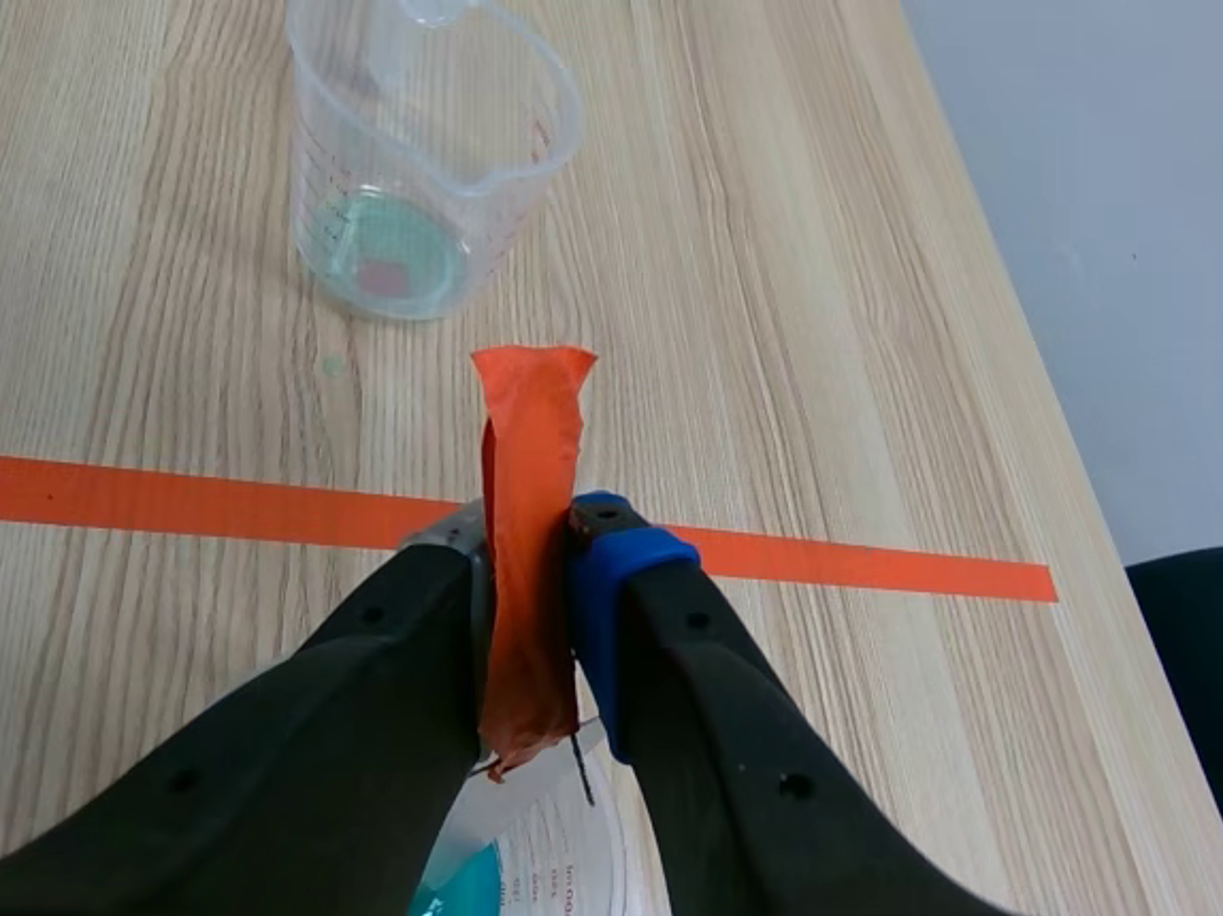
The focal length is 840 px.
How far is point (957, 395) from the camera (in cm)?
45.4
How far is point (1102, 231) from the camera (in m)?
0.820
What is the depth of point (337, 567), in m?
0.263
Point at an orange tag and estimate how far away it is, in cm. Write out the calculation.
Pixel: (529, 456)
Edges: (534, 350), (534, 755)
Size in the image = 755 − 350 = 405 px
Actual size ≈ 5.8 cm
Depth = focal length × actual size ÷ size in the image = 840 × 5.8 ÷ 405 = 12.0 cm
